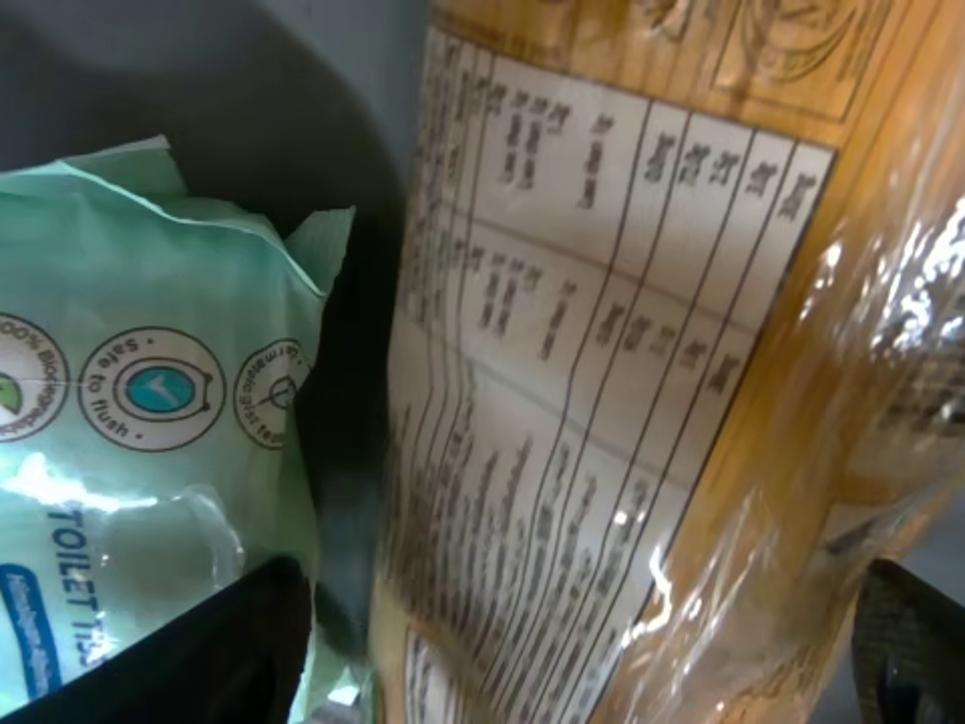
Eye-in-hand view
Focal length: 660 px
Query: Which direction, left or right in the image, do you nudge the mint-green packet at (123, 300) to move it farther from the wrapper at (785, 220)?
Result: left
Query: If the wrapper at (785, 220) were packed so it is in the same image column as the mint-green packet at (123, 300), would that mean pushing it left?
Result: yes
